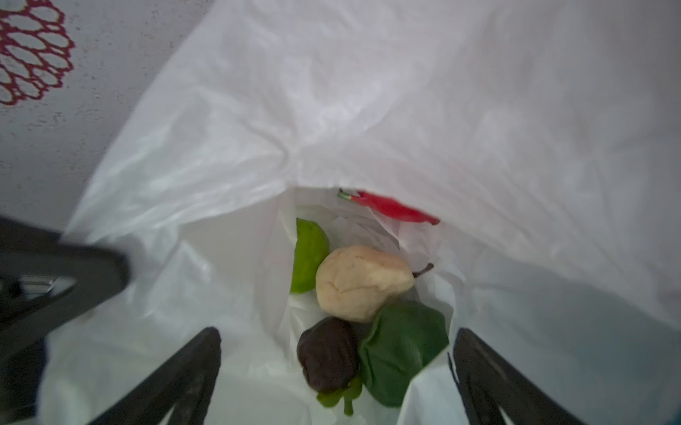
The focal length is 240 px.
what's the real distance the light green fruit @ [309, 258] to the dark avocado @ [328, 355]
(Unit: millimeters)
82 mm.
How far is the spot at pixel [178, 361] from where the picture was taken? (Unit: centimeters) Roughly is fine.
7 cm.
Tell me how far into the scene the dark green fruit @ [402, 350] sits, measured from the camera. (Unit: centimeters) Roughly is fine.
18 cm.
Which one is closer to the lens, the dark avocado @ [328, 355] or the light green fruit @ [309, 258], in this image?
The dark avocado.
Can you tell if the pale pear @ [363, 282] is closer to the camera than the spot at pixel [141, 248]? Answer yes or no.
No.
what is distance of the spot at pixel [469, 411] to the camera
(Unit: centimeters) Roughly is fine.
8 cm.
